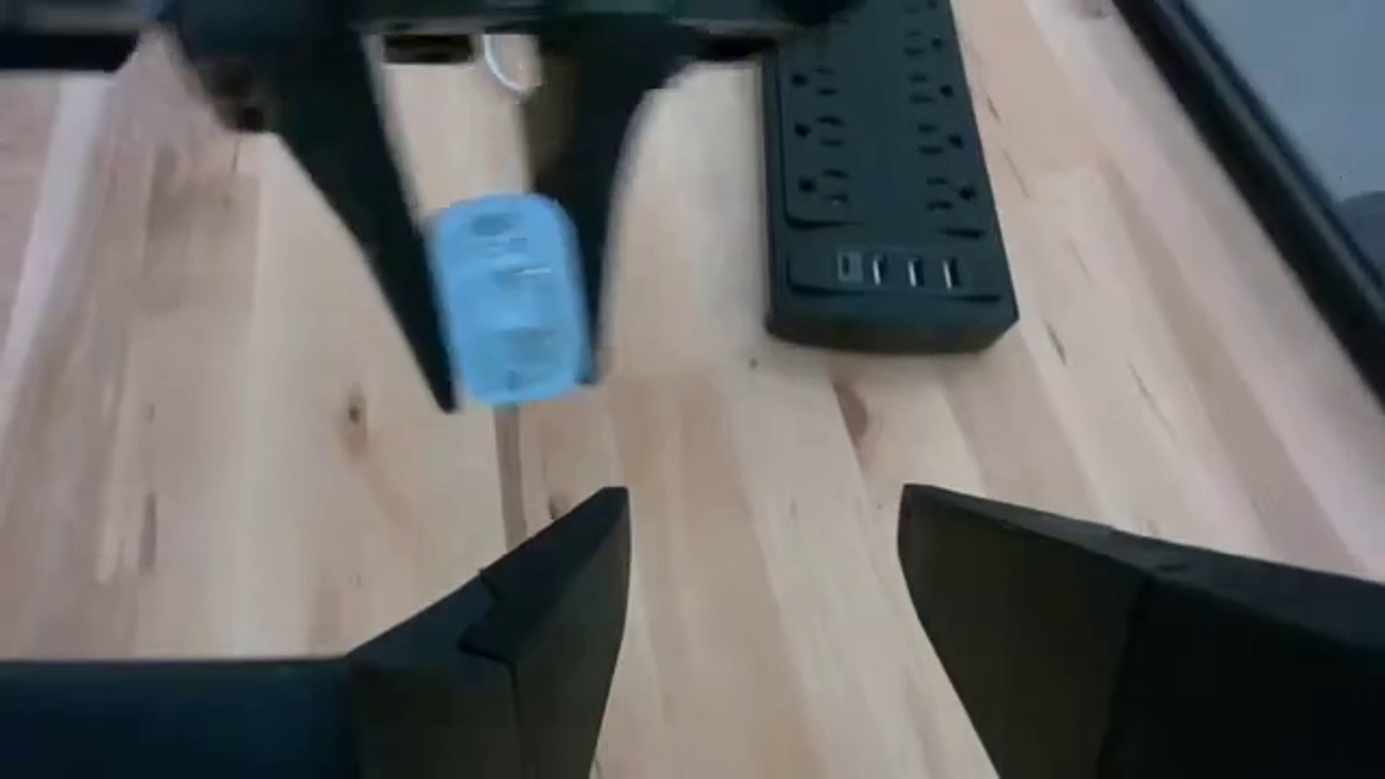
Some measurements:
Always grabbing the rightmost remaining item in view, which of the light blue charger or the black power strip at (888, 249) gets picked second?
the light blue charger
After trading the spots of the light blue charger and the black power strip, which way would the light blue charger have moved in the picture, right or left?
right
